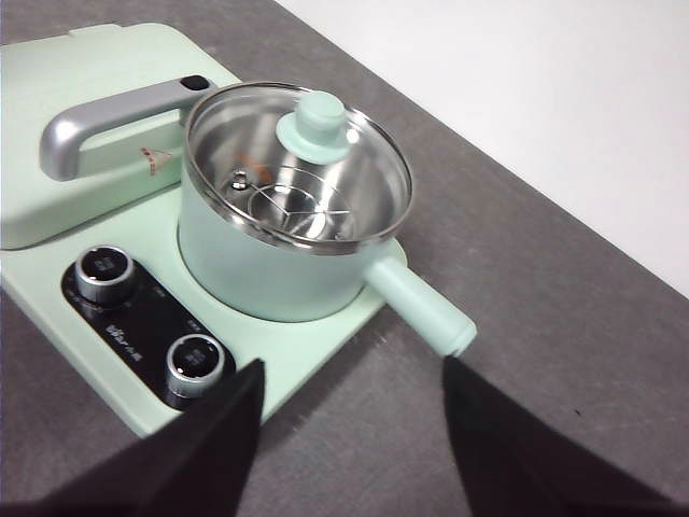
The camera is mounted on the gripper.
> What's the as-the-crow-flies distance from the surface at column 556, row 169 to the surface at column 162, row 469?
A: 0.417 metres
B: 0.678 metres
C: 0.257 metres
B
> Which one is farther, camera-wise: the surface at column 577, row 428 or the surface at column 266, row 112?
A: the surface at column 577, row 428
B: the surface at column 266, row 112
A
> At what distance from the camera does the surface at column 556, row 169 appear?
A: 1.172 metres
B: 0.661 metres
C: 2.079 metres
B
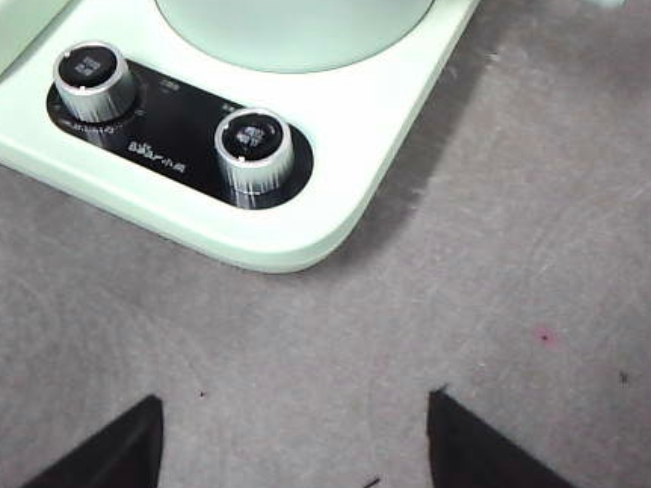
> What's the as-the-crow-flies distance from the surface at column 387, row 349 to the surface at column 145, row 363?
A: 0.115 metres
B: 0.211 metres
C: 0.389 metres
A
> At what distance from the camera does the table at column 552, row 393 appear?
A: 0.540 metres
B: 1.608 metres
C: 0.932 metres
D: 0.313 metres
D
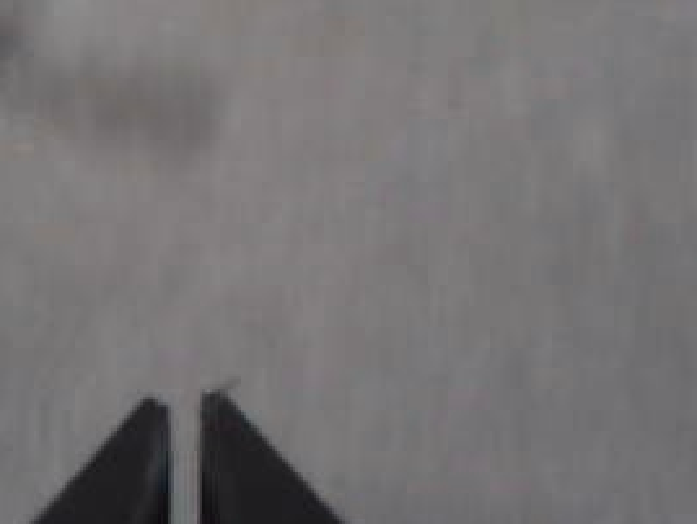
> What's the as-the-crow-flies distance from the surface at column 472, row 112 to the surface at column 159, row 125?
A: 0.231 metres
B: 0.124 metres
B
> At what distance from the camera does the surface at column 638, row 481 appear?
A: 0.557 metres
B: 0.314 metres
C: 0.989 metres
B
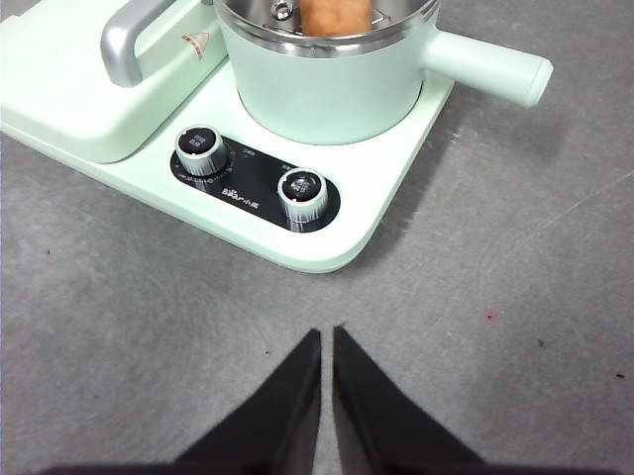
> What's the as-the-crow-flies distance from the steamer at column 328, row 89 to the surface at column 217, row 343?
A: 0.193 metres
B: 0.403 metres
A
> At what distance from the camera does the surface at column 217, row 343 appear?
A: 0.321 metres
B: 0.176 metres
A
